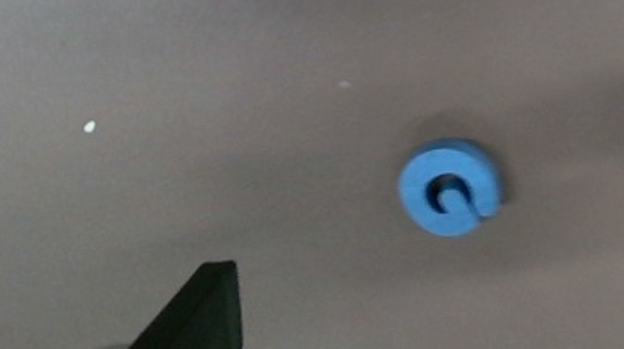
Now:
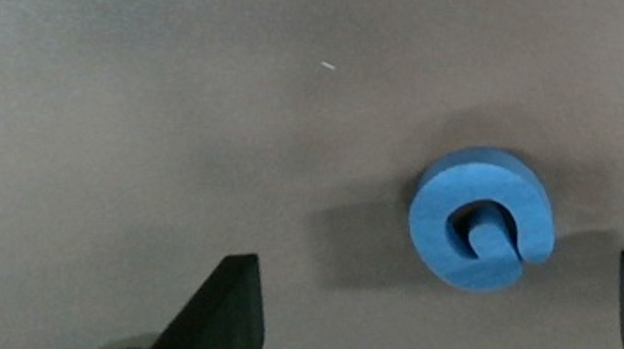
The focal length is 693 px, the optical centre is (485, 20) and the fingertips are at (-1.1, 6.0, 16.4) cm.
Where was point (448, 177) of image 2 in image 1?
[424, 158]
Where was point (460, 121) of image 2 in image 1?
[447, 111]
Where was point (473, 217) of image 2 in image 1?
[441, 185]
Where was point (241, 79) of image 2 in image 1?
[286, 84]
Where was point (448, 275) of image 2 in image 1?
[427, 224]
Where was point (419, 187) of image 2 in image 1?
[406, 164]
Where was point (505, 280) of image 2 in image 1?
[465, 226]
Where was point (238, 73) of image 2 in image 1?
[283, 84]
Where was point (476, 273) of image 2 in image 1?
[447, 223]
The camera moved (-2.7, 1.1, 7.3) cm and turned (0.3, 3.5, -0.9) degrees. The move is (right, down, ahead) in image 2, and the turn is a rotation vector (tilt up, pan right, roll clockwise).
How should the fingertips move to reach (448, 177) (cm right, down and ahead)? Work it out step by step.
In image 1: (424, 158)
Lens distortion: small
Without the rotation = (424, 158) rotated by (-0.3, -3.5, 0.9) degrees = (379, 161)
Parallax in x = 379 - 448 = -69 px
Pixels from centre = 379 - 485 = -106 px
Depth = (focal length * move right - pixels from centre * move ahead) / parallax = (693 * (-2.7) - (-106) * 7.3) / (-69) = (-1871.1 - (-773.8)) / (-69) = -1097.3 / (-69) = 15.9 cm
Right of the camera = (x - centre x) * depth / focal length = (448 - 485) * 15.9 / 693 = -0.8 cm
Down from the camera = (y - centre y) * depth / focal length = (177 - 20) * 15.9 / 693 = 3.6 cm
From the fingertips = (right, down, depth) - fingertips = (-0.8, 3.6, 15.9) - (-1.1, 6.0, 16.4) = (0.3, -2.4, -0.5) cm
Would closing now pinch that exact spot? no
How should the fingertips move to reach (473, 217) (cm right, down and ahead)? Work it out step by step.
In image 1: (441, 185)
Lens distortion: small
Without the rotation = (441, 185) rotated by (-0.3, -3.5, 0.9) degrees = (396, 189)
Parallax in x = 396 - 473 = -77 px
Pixels from centre = 396 - 485 = -89 px
Depth = (focal length * move right - pixels from centre * move ahead) / parallax = (693 * (-2.7) - (-89) * 7.3) / (-77) = (-1871.1 - (-649.7)) / (-77) = -1221.4 / (-77) = 15.9 cm
Right of the camera = (x - centre x) * depth / focal length = (473 - 485) * 15.9 / 693 = -0.3 cm
Down from the camera = (y - centre y) * depth / focal length = (217 - 20) * 15.9 / 693 = 4.5 cm
From the fingertips = (right, down, depth) - fingertips = (-0.3, 4.5, 15.9) - (-1.1, 6.0, 16.4) = (0.8, -1.5, -0.5) cm
Would closing now pinch that exact spot? maybe
